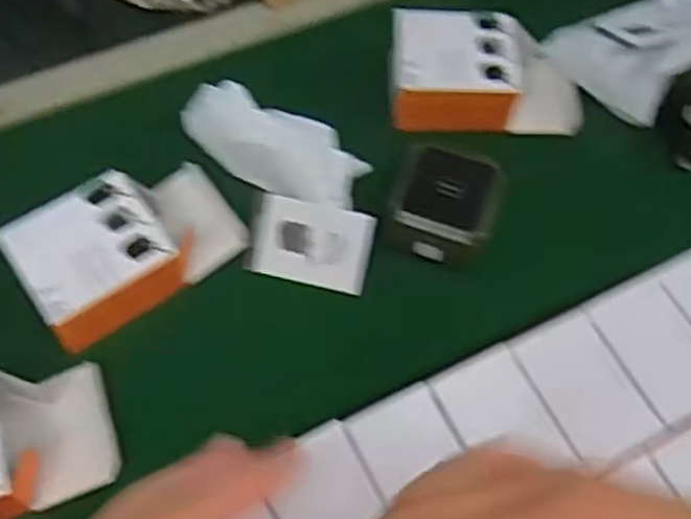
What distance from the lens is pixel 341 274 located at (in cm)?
71.8

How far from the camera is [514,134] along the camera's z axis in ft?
2.68

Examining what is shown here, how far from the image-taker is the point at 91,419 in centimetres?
62.5

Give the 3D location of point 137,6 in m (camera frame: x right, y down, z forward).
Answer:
(-0.224, -0.272, 0.868)

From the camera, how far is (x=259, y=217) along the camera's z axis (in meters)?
0.72

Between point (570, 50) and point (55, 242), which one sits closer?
point (55, 242)

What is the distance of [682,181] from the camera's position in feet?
2.62

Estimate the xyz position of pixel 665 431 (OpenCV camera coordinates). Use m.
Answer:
(0.213, 0.114, 0.550)

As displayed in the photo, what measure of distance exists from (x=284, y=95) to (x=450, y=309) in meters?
0.28

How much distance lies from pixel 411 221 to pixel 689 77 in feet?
1.07

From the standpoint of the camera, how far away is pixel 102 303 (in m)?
0.65

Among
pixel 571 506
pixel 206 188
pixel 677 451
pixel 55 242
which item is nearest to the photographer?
pixel 571 506

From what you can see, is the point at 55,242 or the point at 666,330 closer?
the point at 666,330

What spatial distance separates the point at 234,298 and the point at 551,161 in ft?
1.15

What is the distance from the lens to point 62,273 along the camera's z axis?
25.17 inches

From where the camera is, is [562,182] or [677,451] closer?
[677,451]

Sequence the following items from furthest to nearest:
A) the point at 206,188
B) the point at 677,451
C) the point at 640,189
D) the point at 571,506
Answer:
the point at 640,189
the point at 206,188
the point at 677,451
the point at 571,506

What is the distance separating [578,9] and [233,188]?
42.8cm

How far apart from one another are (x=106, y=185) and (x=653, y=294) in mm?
442

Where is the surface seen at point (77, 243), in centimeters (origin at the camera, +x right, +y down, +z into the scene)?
(-21.5, -1.3, 65.2)

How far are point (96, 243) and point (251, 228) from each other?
0.443ft

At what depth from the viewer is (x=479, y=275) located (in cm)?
83.9

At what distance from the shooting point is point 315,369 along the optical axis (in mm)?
861
